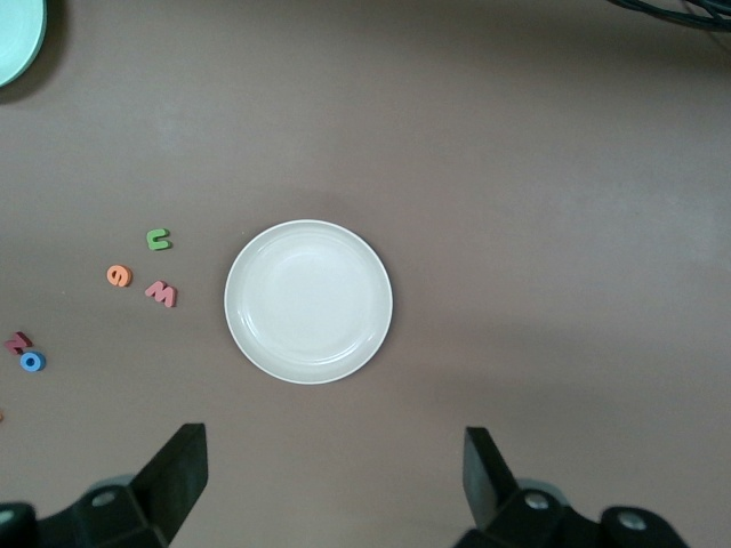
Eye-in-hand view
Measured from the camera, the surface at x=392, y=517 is 586 mm away.
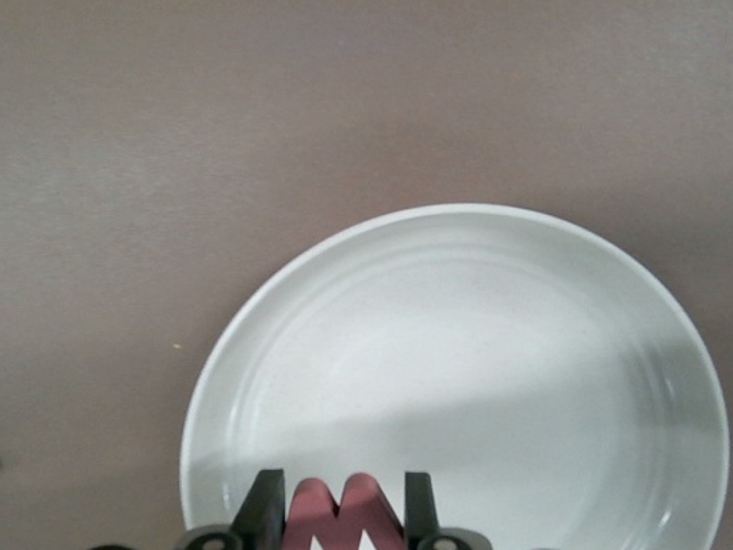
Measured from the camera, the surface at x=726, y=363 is 215 mm away.
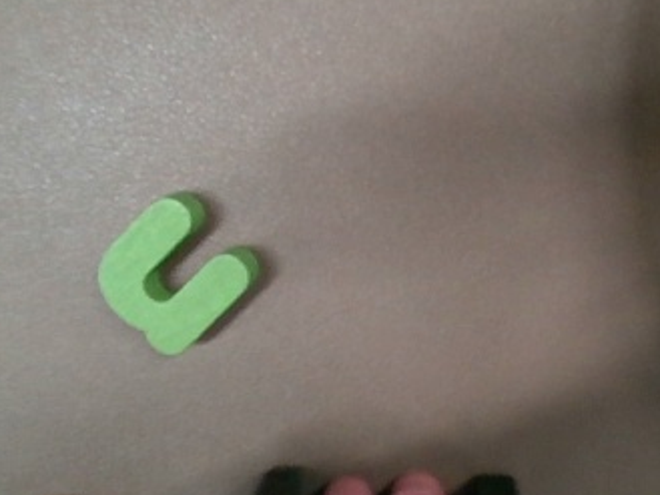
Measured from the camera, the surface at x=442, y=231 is 145 mm away.
